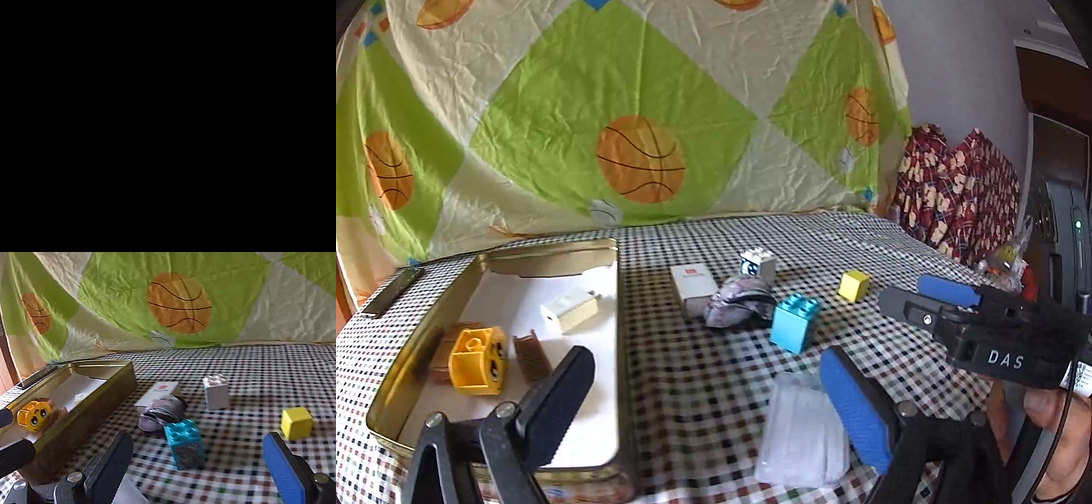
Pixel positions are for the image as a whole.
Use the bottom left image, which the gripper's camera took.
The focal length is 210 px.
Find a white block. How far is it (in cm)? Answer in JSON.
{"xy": [216, 395], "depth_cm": 28.7}
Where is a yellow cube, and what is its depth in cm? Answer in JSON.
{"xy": [296, 422], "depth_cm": 20.6}
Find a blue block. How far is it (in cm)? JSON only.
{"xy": [184, 444], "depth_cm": 19.1}
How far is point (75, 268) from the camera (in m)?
0.459
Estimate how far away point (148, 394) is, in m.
0.307
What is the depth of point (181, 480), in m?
0.191
